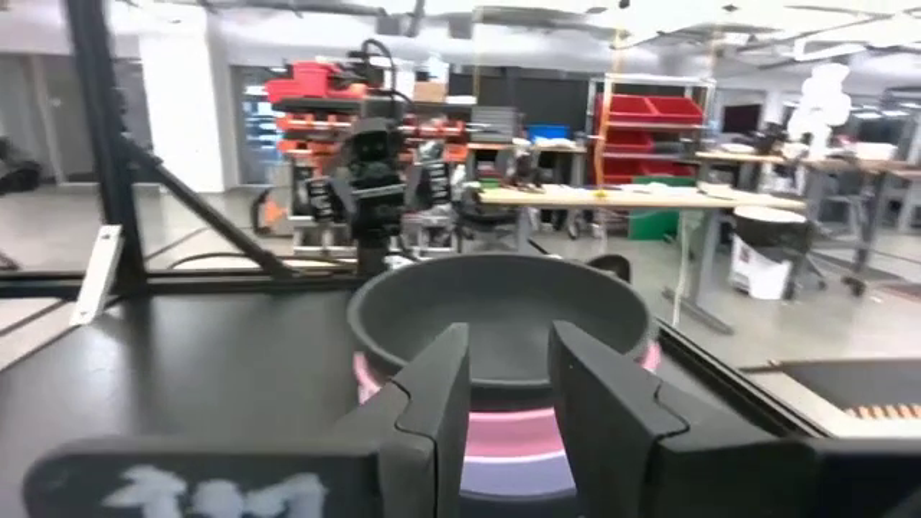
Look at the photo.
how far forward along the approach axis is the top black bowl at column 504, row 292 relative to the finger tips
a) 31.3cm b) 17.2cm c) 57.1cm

b) 17.2cm

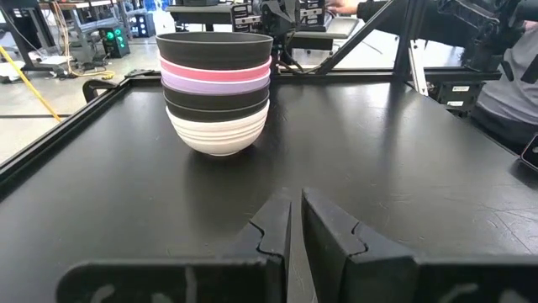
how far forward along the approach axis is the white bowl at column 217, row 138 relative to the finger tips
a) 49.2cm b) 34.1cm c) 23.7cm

c) 23.7cm

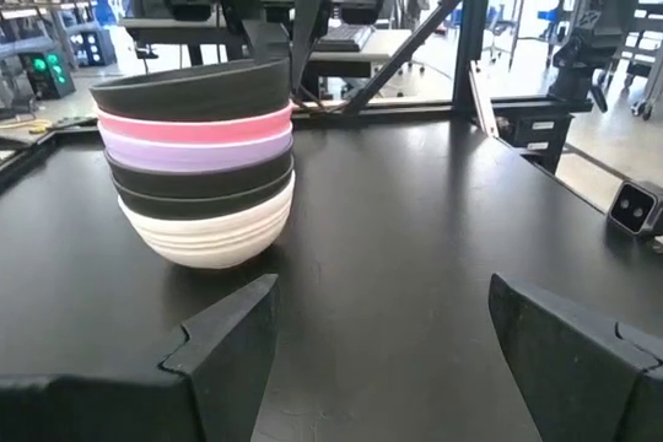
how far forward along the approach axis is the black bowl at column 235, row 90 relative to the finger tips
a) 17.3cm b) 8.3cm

a) 17.3cm

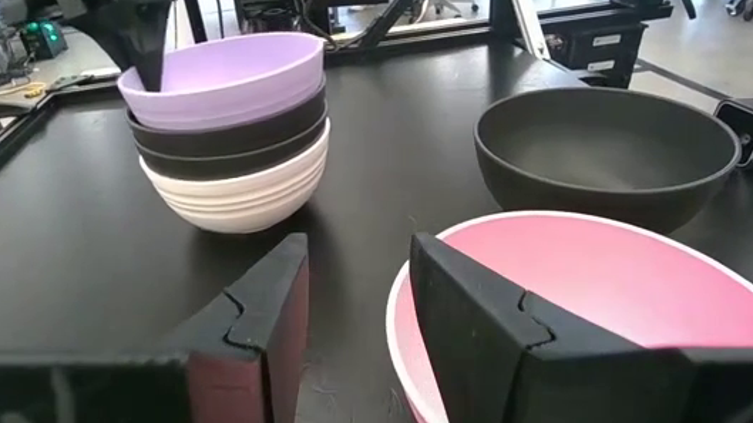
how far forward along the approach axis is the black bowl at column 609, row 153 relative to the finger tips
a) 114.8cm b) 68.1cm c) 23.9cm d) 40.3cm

c) 23.9cm

